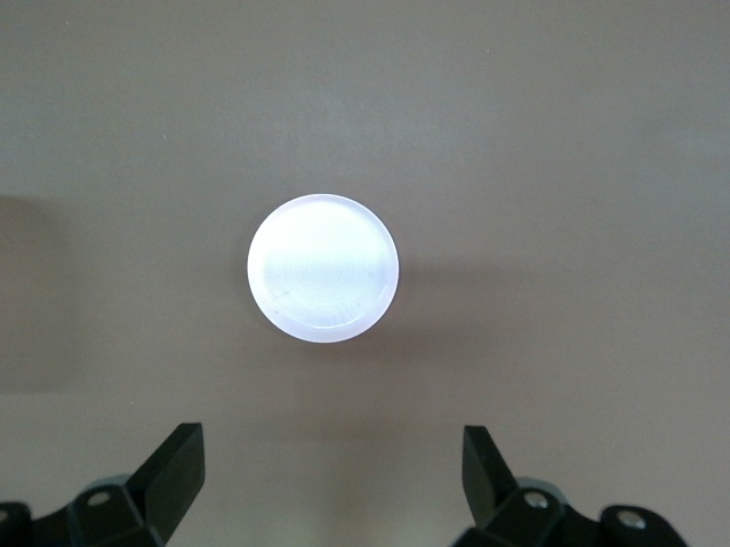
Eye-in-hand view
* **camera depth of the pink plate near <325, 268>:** 546 millimetres
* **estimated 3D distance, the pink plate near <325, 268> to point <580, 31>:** 408 millimetres
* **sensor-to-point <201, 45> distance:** 510 millimetres
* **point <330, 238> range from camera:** 540 millimetres
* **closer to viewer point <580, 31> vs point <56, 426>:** point <580, 31>
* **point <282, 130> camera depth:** 526 millimetres
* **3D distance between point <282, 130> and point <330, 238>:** 139 millimetres
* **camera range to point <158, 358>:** 573 millimetres
